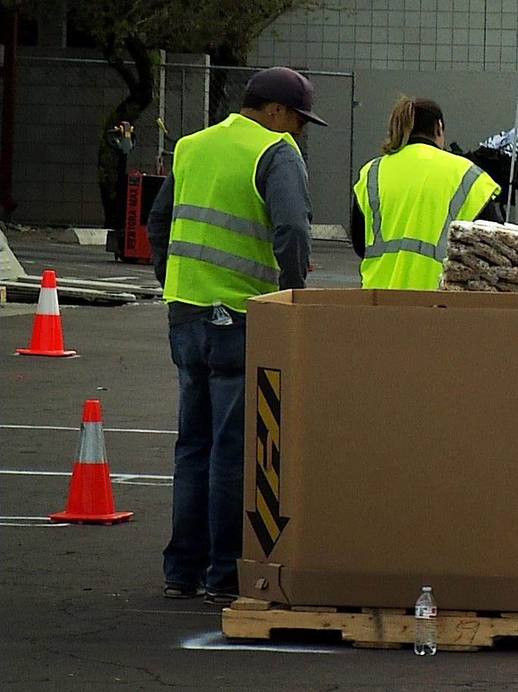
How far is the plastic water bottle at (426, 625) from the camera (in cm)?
1335.9
